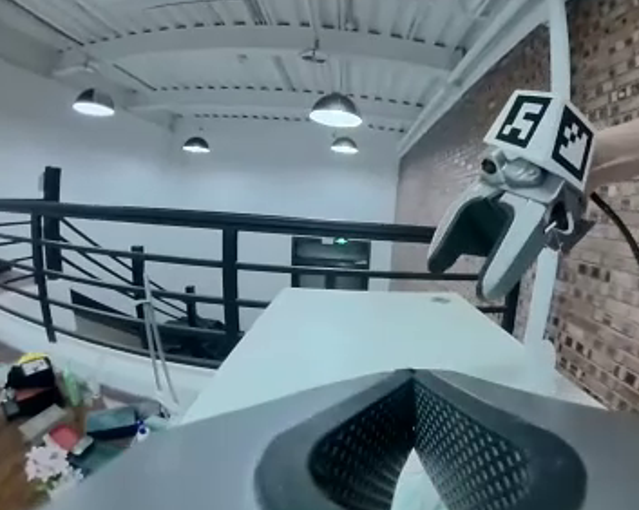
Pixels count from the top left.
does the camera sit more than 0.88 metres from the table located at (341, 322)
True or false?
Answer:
false
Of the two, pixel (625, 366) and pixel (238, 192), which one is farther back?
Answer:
pixel (238, 192)
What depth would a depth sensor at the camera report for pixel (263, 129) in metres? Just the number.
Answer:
5.94
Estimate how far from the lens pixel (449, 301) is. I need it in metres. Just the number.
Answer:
0.81
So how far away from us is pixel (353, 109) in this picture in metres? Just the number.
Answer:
2.40
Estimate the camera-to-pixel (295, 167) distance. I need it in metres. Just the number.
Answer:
6.00
